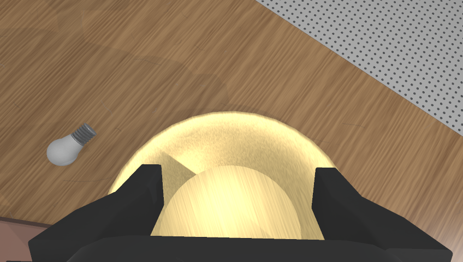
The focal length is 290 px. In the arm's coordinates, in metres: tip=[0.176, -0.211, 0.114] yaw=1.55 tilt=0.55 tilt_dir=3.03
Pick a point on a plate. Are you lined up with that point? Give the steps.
Plate: at (233, 177)
Spot straight below the gripper: (229, 193)
Offset right in the image: about 0.004 m
Offset up in the image: about 0.013 m
Image right, in the arm's axes = (cos(yaw), sin(yaw)) = (cos(1.55), sin(1.55)) = (0.021, 1.000)
Image up, in the arm's axes = (-sin(yaw), cos(yaw)) = (-1.000, 0.021)
Move = offset right * image right + offset up * image up = 0.004 * (0.021, 1.000) + 0.013 * (-1.000, 0.021) = (-0.013, 0.004) m
Target = tip + move = (0.176, -0.211) + (-0.013, 0.004) = (0.163, -0.207) m
Distance to move = sqrt((-0.013)^2 + 0.004^2) = 0.014 m
Lined up (within 0.02 m)? 0.014 < 0.02, so yes
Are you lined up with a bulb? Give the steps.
Bulb: at (69, 146)
Spot straight below the gripper: (229, 193)
Offset right in the image: about -0.129 m
Offset up in the image: about 0.033 m
Image right, in the arm's axes = (cos(yaw), sin(yaw)) = (cos(1.55), sin(1.55)) = (0.021, 1.000)
Image up, in the arm's axes = (-sin(yaw), cos(yaw)) = (-1.000, 0.021)
Move = offset right * image right + offset up * image up = -0.129 * (0.021, 1.000) + 0.033 * (-1.000, 0.021) = (-0.036, -0.128) m
Target = tip + move = (0.176, -0.211) + (-0.036, -0.128) = (0.140, -0.339) m
Distance to move = sqrt((-0.036)^2 + (-0.128)^2) = 0.133 m
Lined up (within 0.02 m)? 0.133 >= 0.02, so no
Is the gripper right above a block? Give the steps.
Block: at (17, 238)
Spot straight below the gripper: (229, 193)
Offset right in the image: about -0.154 m
Offset up in the image: about -0.036 m
Image right, in the arm's axes = (cos(yaw), sin(yaw)) = (cos(1.55), sin(1.55)) = (0.021, 1.000)
Image up, in the arm's axes = (-sin(yaw), cos(yaw)) = (-1.000, 0.021)
Move = offset right * image right + offset up * image up = -0.154 * (0.021, 1.000) + (-0.036) * (-1.000, 0.021) = (0.033, -0.155) m
Target = tip + move = (0.176, -0.211) + (0.033, -0.155) = (0.209, -0.366) m
Distance to move = sqrt(0.033^2 + (-0.155)^2) = 0.158 m
Lined up (within 0.02 m)? 0.158 >= 0.02, so no
